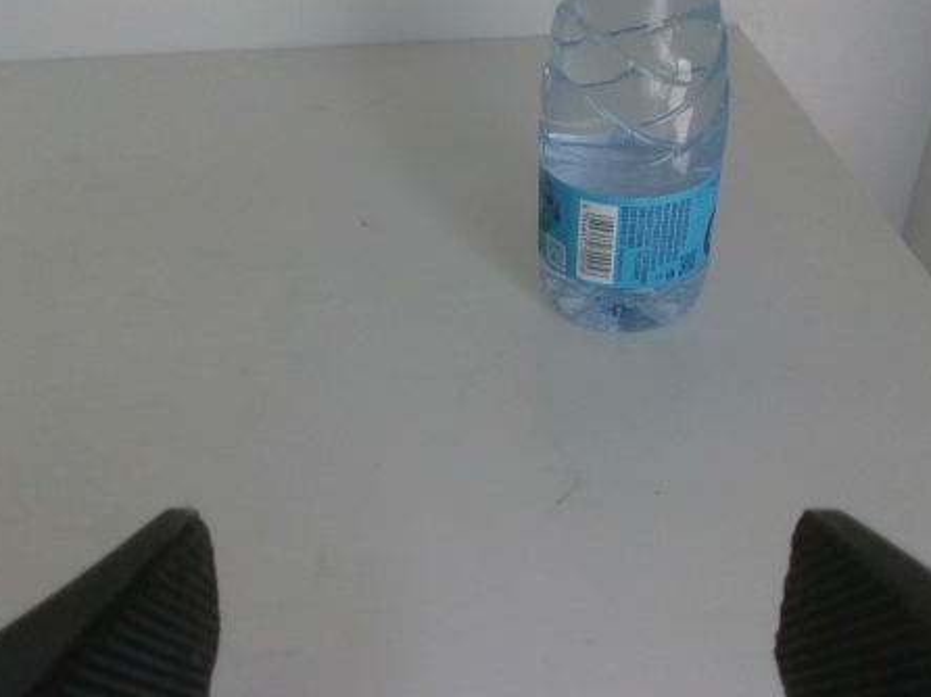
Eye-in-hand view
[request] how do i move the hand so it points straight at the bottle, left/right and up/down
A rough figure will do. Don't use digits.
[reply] right fifty-two millimetres, up thirty-four millimetres
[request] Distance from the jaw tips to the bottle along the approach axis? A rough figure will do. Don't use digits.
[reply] two hundred fourteen millimetres
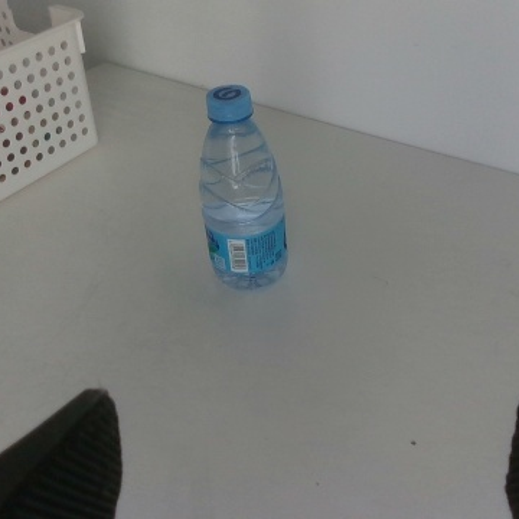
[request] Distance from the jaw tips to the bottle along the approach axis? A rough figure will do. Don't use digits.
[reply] three hundred sixty-seven millimetres
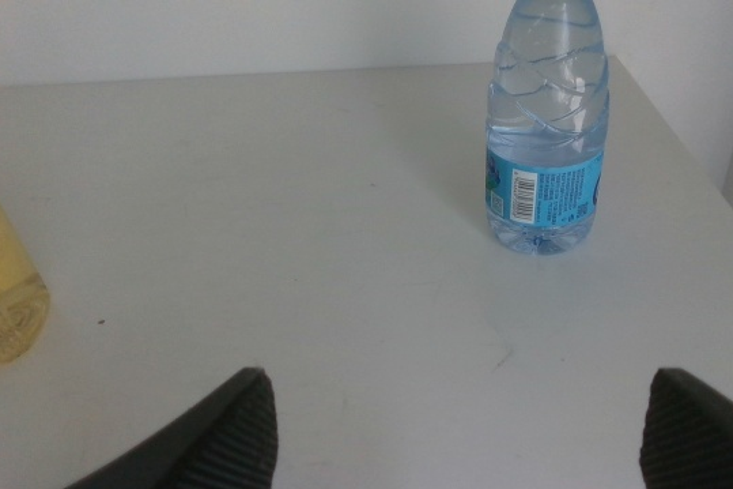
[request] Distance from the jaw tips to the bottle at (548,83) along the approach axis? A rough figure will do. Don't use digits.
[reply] two hundred fifteen millimetres
